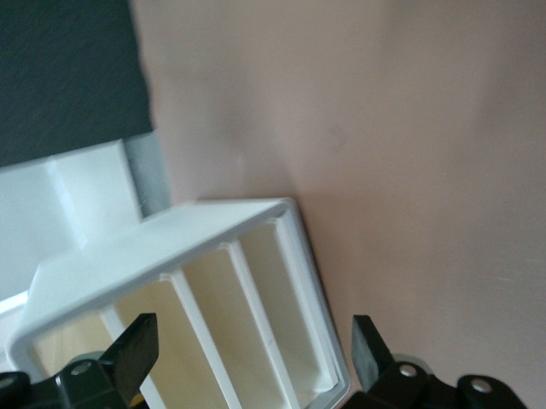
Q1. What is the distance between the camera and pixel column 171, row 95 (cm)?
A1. 58.9 centimeters

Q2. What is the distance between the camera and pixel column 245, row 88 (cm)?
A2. 40.2 centimeters

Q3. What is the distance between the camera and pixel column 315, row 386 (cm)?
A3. 45.2 centimeters

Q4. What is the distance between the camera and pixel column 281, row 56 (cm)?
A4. 33.2 centimeters

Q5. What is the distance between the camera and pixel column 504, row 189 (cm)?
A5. 21.3 centimeters

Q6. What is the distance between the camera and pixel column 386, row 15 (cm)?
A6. 23.4 centimeters

